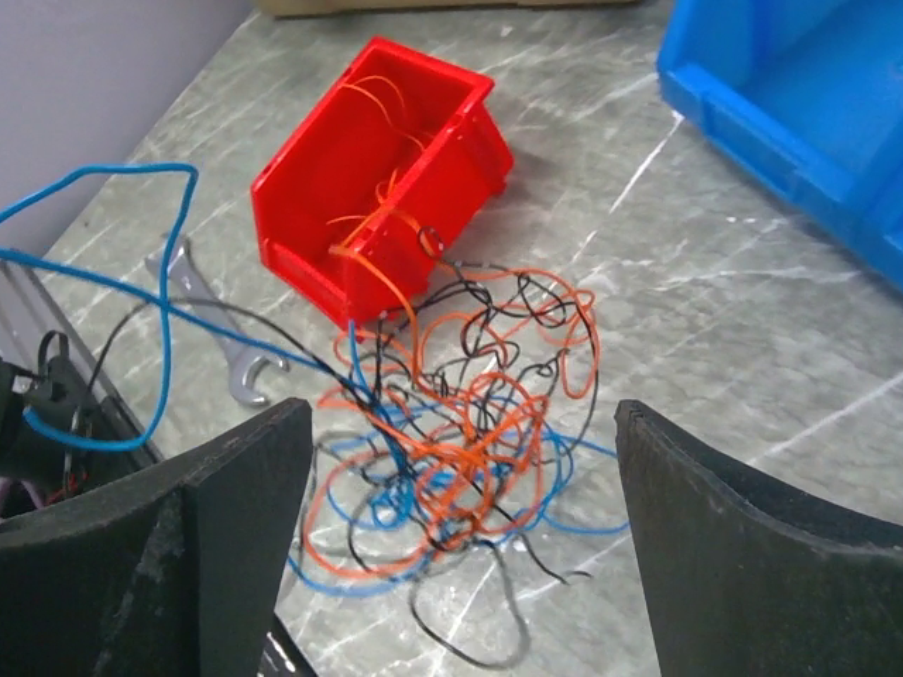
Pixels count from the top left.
- Taking x to grow rightward, would the offset dx = x_centre - x_object for the smooth blue plastic bin at pixel (885, 105) be positive or negative?
- Negative.
- Would pulling the smooth blue plastic bin at pixel (885, 105) to the left bring it closer to the centre of the photo?
- Yes.
